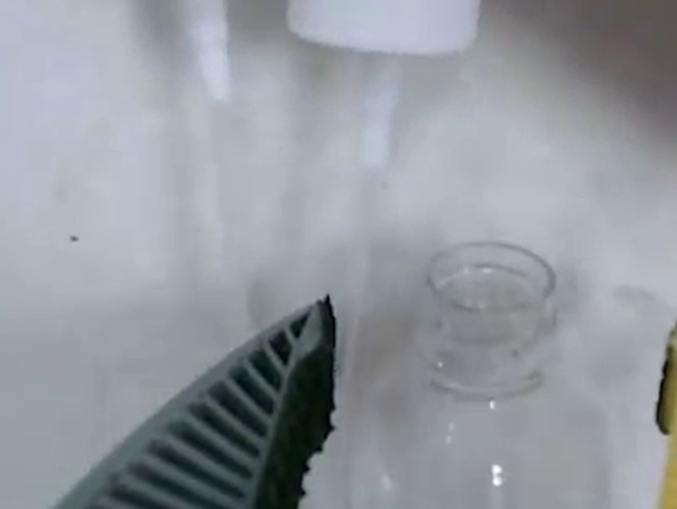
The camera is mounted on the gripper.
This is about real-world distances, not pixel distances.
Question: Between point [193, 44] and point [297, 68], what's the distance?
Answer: about 16 millimetres

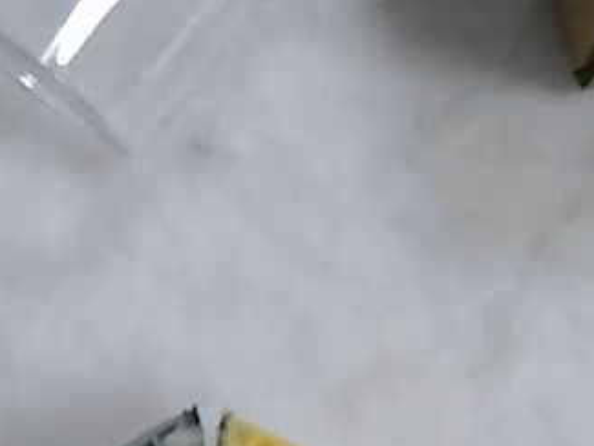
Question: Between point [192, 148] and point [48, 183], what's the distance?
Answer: about 38 millimetres

